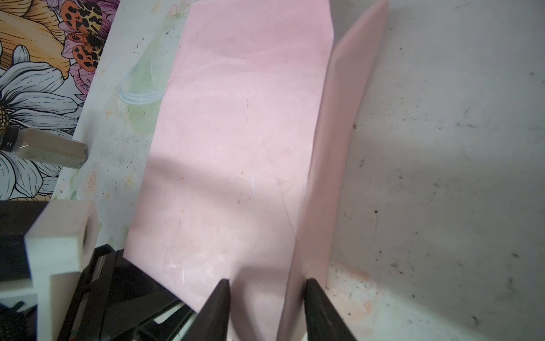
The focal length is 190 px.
Prompt: What planar nudge makes the fingers point straight at the pale pink creased paper sheet @ column 235, row 195?
Response: Left: 16 mm, then up: 33 mm.

Prompt: Moving forward 10 mm along where it's aimed, does the hand stay short of the pale pink creased paper sheet @ column 235, row 195?
Response: Yep.

